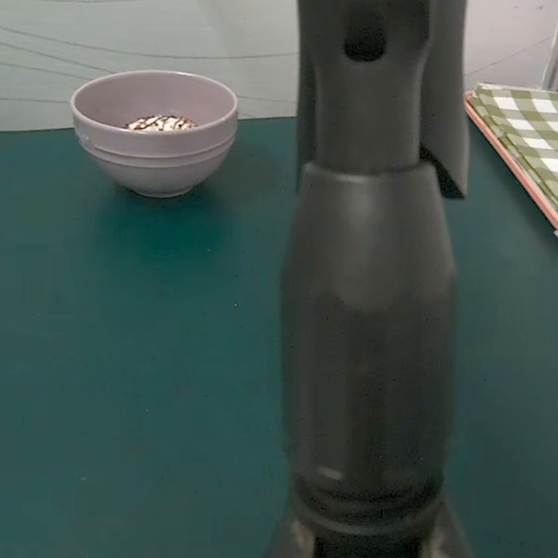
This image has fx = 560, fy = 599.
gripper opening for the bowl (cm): 11
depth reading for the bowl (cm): 39
